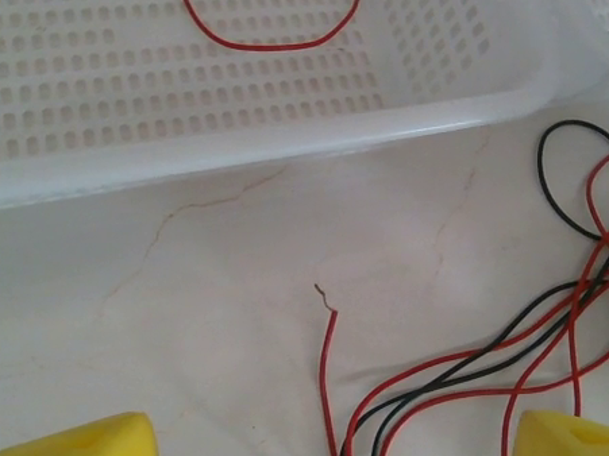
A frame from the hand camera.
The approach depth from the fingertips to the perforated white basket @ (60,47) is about 24.4 cm.
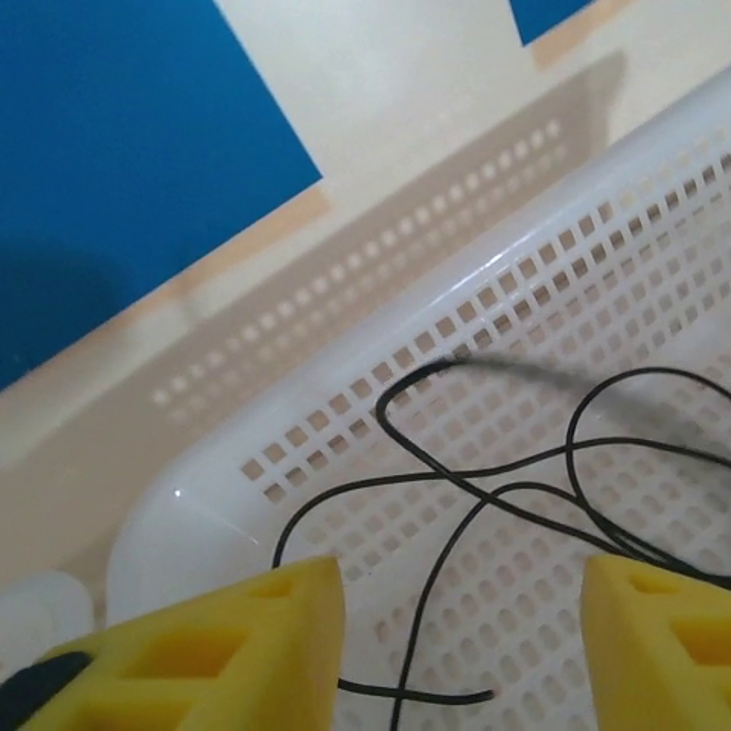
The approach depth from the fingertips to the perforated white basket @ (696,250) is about 20.6 cm.
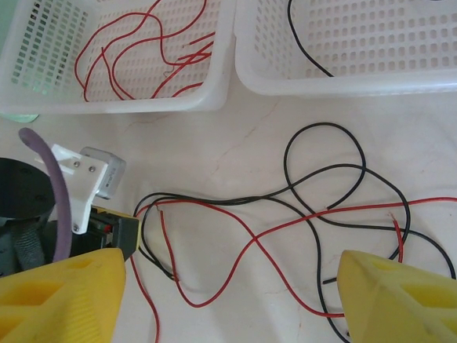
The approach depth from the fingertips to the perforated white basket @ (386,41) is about 28.1 cm.
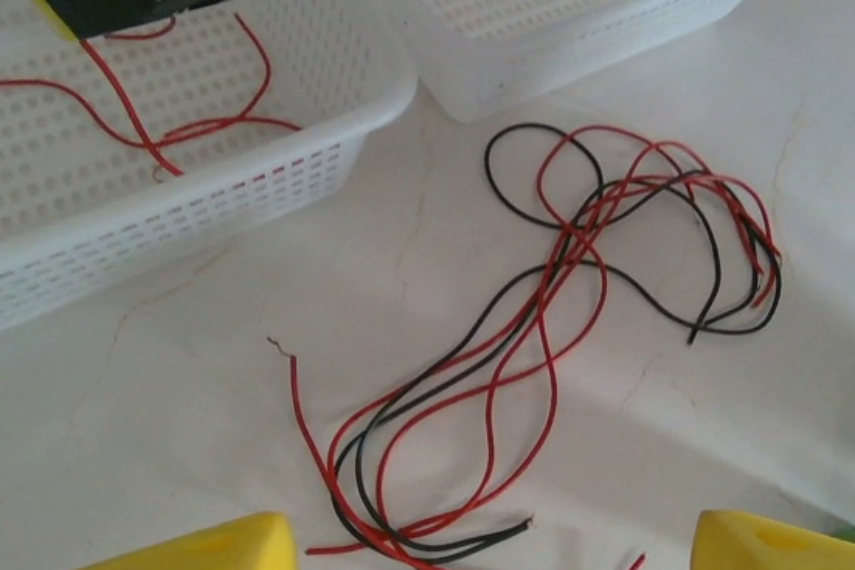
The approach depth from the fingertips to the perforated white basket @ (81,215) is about 16.9 cm.
